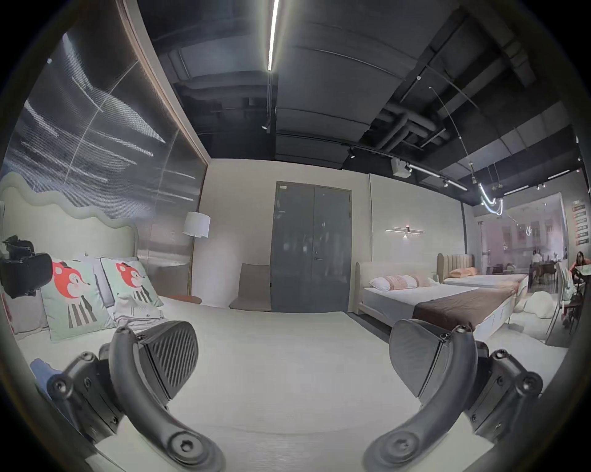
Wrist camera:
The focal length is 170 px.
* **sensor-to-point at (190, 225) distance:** 2.01m
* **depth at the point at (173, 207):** 1.99m
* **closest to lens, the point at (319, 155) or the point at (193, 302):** the point at (193, 302)
